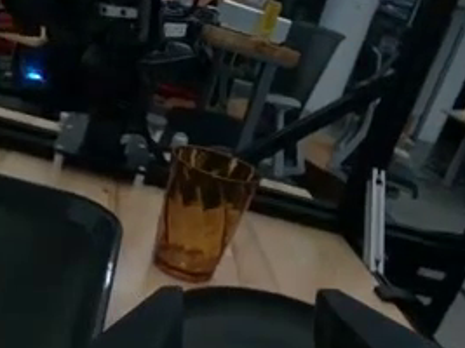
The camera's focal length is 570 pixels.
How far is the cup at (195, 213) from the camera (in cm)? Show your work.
Actual size: about 7.2 cm
Endpoints: (162, 207), (237, 222)
Size in pixels = sqrt((237 - 162)^2 + (222 - 207)^2) = 76 px
Distance from the camera = focal length * actual size / size in pixels = 570 * 7.2 / 76 = 54.0 cm
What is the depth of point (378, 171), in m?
0.797
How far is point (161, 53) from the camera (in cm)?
76.9
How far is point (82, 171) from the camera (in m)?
0.735
